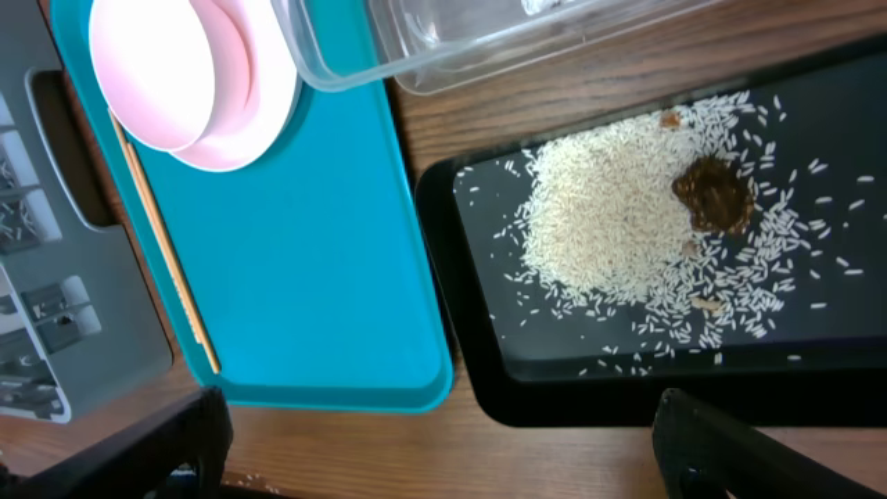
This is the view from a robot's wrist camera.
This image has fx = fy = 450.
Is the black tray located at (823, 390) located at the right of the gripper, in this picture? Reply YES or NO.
YES

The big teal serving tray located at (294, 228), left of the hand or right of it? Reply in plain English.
With respect to the fingers, the big teal serving tray located at (294, 228) is located on the left.

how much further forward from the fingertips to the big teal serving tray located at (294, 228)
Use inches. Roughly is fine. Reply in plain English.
In the gripper's forward direction, the gap from the tips to the big teal serving tray located at (294, 228) measures 11 in.

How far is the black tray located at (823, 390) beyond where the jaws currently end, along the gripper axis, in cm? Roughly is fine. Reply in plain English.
The black tray located at (823, 390) lies ahead of the gripper tips, along the gripper axis, by 13 cm.

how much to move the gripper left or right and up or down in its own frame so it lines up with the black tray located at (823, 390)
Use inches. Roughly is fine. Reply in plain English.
The alignment correction needed for the black tray located at (823, 390) in gripper coordinates is 9 in to the right and 4 in down.

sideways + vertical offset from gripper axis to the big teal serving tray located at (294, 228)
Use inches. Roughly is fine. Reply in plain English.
In the end effector's frame, pointing the fingers straight at the big teal serving tray located at (294, 228) calls for a shift of 5 in to the left and 3 in down.

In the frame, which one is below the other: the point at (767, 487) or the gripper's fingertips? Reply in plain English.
The point at (767, 487) appears below the gripper's fingertips in the frame.

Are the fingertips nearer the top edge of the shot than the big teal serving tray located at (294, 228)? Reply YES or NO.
NO.

